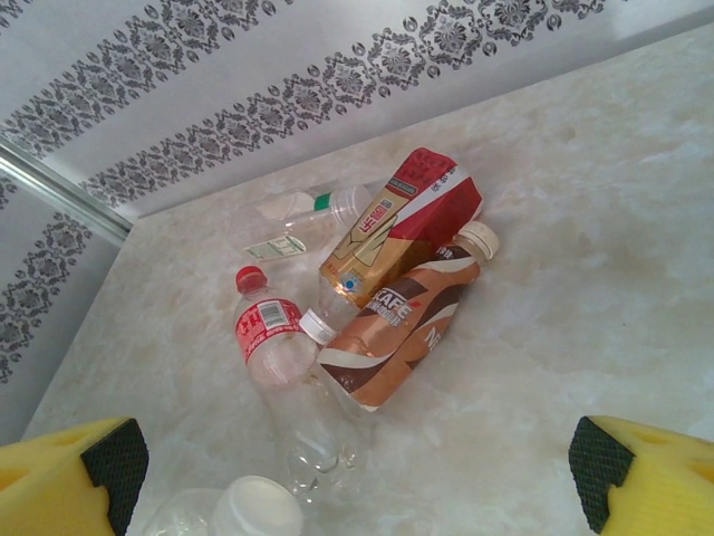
> How far should the end effector advance along its axis to be level with the brown bottle located at (396,324)? I need it in cm.
18.9cm
> Is the red-capped bottle located at (268,329) still farther away than 9.8cm along the line the tool tip is pointing?
yes
> Does the brown bottle located at (396,324) appear on the left or right relative to the tool tip?
right
